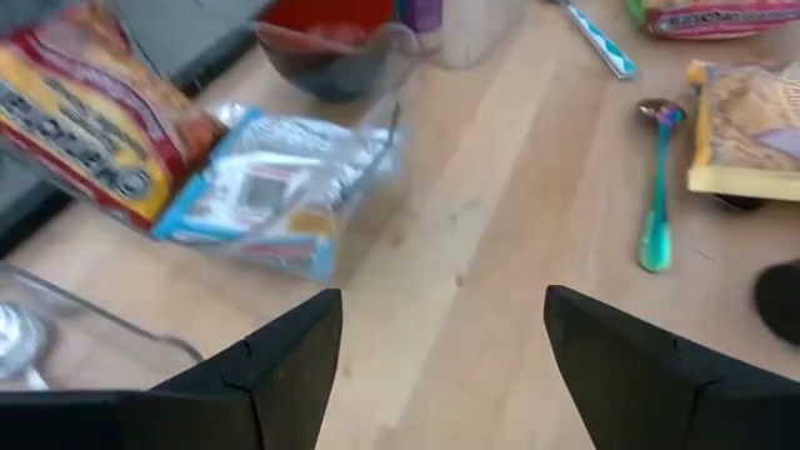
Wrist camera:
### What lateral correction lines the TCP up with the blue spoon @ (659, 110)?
7.4 in right

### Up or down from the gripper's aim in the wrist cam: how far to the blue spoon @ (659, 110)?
1.4 in up

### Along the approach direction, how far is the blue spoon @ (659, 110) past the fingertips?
approx. 9.0 in

